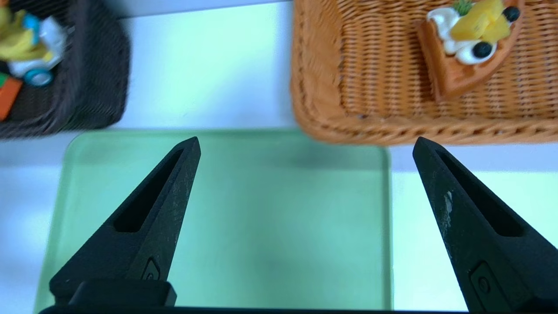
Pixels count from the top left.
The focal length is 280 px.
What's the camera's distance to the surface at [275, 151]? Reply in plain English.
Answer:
The surface at [275, 151] is at a depth of 0.305 m.
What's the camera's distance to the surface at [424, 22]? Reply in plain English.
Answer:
The surface at [424, 22] is at a depth of 0.268 m.
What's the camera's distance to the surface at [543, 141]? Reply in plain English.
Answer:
The surface at [543, 141] is at a depth of 0.188 m.
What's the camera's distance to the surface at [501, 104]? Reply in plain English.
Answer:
The surface at [501, 104] is at a depth of 0.267 m.
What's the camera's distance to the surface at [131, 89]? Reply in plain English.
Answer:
The surface at [131, 89] is at a depth of 0.366 m.
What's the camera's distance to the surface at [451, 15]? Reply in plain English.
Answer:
The surface at [451, 15] is at a depth of 0.249 m.
